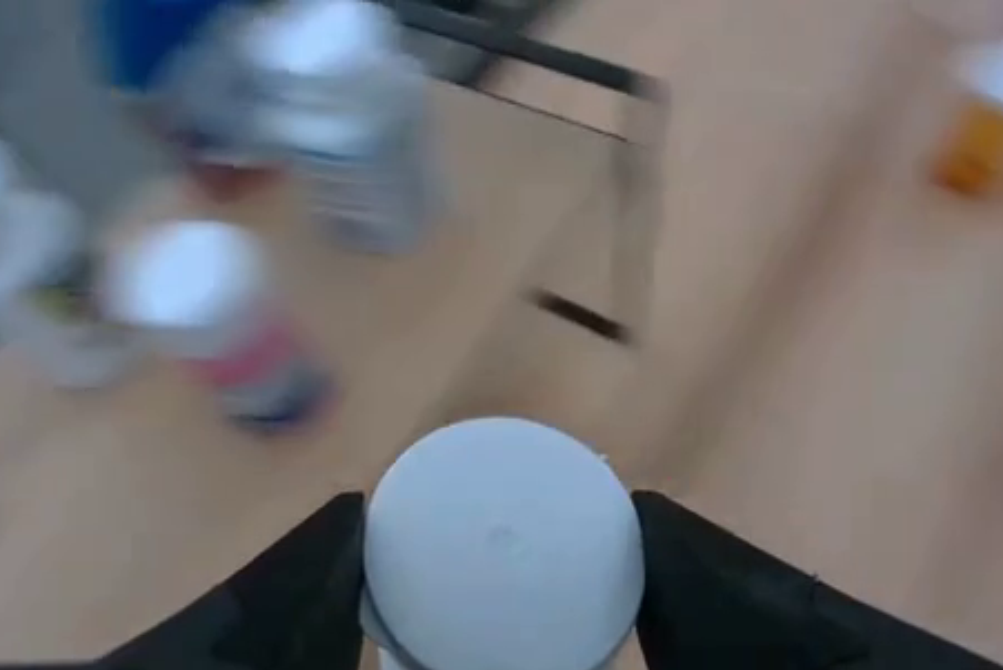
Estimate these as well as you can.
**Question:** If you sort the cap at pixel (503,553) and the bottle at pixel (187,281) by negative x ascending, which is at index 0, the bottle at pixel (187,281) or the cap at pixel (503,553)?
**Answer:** the cap

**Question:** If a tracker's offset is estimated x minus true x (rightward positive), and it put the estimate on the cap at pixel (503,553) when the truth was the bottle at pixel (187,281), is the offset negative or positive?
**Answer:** positive

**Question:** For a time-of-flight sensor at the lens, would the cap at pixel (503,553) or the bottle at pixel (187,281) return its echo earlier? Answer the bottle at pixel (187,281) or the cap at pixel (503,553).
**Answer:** the cap

